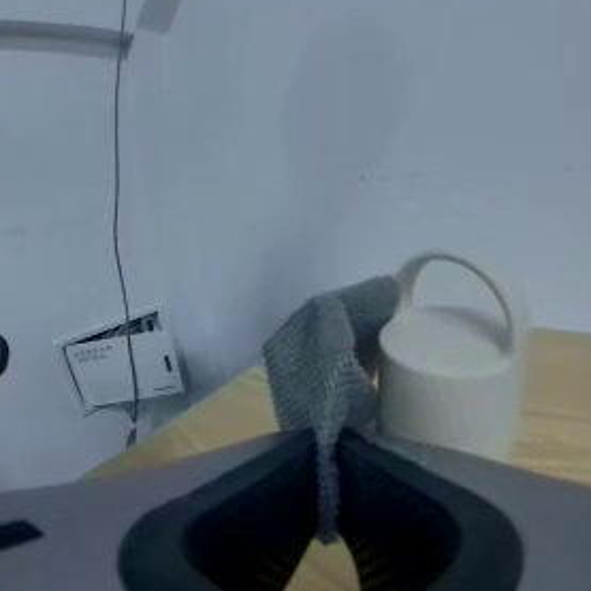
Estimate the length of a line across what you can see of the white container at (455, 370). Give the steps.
Actual size ≈ 5.3 cm
Edge pixels: (378, 337), (525, 367)
Size in the image = √((525 - 378)² + (367 - 337)²) = 150 px
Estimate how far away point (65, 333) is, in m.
0.68
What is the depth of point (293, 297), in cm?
72.6
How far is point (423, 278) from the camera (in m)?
0.55
